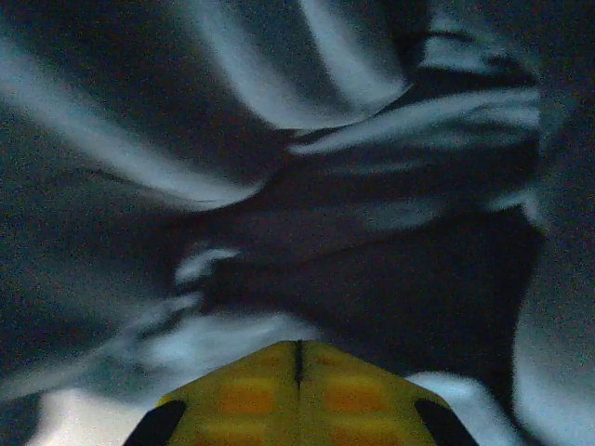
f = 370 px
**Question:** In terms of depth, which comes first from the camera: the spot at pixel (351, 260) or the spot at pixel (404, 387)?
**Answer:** The spot at pixel (404, 387).

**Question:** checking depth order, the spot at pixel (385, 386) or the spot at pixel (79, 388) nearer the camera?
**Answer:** The spot at pixel (385, 386).

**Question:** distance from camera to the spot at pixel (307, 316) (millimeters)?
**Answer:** Roughly 207 mm.

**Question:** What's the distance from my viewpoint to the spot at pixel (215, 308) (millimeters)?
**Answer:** Roughly 217 mm.

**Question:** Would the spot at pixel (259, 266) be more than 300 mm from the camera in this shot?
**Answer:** No.

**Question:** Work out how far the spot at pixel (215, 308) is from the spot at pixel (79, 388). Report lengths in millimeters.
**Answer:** Roughly 86 mm.

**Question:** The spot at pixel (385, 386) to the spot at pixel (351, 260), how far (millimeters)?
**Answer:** Roughly 145 mm.

